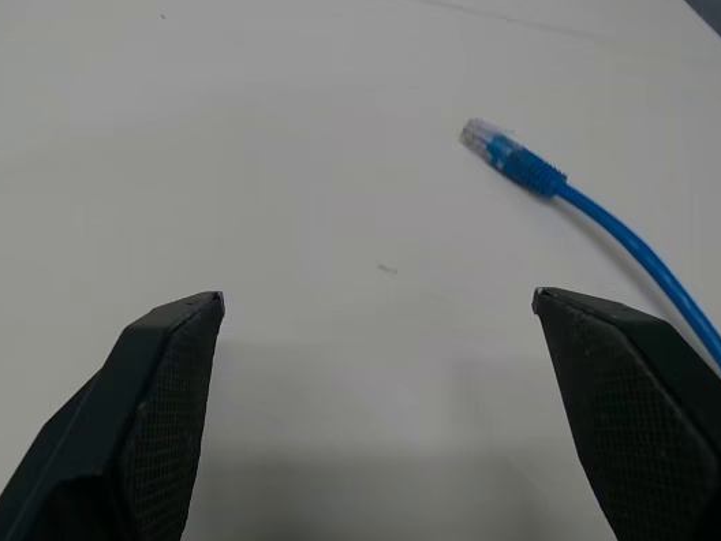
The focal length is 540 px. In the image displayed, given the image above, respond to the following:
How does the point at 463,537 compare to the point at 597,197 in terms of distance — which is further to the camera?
the point at 597,197

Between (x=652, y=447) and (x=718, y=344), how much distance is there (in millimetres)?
109

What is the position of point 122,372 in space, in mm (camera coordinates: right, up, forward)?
(-30, -13, 66)

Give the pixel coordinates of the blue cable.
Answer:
(605, 217)

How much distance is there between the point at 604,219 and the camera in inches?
7.05

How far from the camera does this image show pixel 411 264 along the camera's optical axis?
15.3 cm

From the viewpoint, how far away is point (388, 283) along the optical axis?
0.145 metres

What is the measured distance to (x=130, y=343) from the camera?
71mm

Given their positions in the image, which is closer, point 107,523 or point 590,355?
point 107,523

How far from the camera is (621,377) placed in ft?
0.246

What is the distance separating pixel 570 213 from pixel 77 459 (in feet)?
0.574

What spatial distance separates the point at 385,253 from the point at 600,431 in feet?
0.272

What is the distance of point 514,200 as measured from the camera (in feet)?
0.616

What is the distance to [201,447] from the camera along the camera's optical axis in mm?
96

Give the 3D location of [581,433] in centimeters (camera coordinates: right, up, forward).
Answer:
(3.5, -2.6, 8.7)

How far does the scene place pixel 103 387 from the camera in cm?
6.4

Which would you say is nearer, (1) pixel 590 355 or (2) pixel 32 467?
(2) pixel 32 467
